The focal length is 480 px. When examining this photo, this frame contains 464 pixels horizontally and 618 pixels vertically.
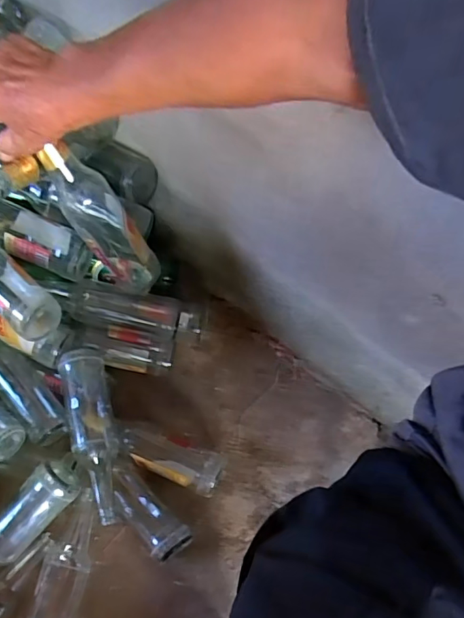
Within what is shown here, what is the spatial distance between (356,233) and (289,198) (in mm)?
98

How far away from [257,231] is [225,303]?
200 mm

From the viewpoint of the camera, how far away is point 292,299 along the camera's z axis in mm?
788

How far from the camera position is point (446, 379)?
1.336 feet

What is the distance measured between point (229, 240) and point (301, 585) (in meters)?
0.600

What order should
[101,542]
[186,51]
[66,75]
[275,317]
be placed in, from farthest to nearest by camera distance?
[275,317] → [101,542] → [66,75] → [186,51]

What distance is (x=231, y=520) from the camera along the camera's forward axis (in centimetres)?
71.2

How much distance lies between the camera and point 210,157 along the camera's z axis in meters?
0.713

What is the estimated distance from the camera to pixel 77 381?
0.757 meters

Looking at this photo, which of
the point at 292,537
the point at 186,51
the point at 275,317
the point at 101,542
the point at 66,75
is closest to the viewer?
the point at 292,537

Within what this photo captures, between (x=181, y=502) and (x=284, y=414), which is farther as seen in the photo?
(x=284, y=414)

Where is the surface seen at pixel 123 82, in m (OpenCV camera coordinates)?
(-0.093, -0.174, 0.444)

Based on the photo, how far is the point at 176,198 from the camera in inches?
32.42

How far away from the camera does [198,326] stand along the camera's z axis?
0.840 m

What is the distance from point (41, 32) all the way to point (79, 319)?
386 mm

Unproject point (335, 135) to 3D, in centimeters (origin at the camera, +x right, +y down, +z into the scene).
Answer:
(9.7, -15.8, 55.2)

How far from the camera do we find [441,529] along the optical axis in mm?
306

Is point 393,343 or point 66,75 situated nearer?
point 66,75

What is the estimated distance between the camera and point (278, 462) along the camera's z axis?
77.3 cm

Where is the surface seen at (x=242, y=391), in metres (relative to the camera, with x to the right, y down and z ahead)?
(0.016, 0.151, 0.836)

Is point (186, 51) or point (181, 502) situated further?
point (181, 502)

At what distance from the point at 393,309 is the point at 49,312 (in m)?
0.454

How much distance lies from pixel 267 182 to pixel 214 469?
403 millimetres
